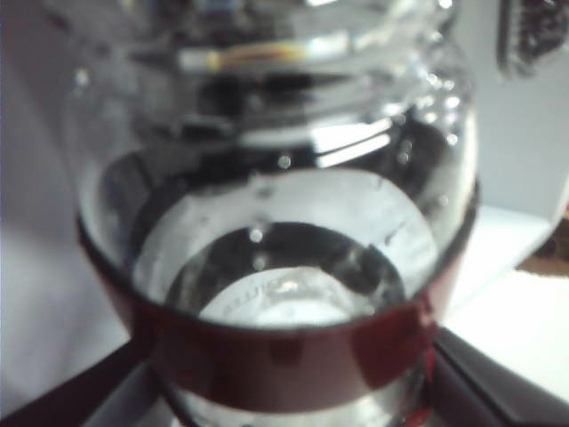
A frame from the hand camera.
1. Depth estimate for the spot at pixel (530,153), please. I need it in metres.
~0.201 m
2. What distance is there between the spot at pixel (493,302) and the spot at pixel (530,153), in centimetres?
~8.3 cm
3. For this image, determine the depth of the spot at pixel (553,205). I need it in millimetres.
~212 mm
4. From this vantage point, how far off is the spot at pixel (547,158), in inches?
~7.8 in
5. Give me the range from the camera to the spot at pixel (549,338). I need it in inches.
~8.1 in
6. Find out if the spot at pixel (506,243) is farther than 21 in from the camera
no
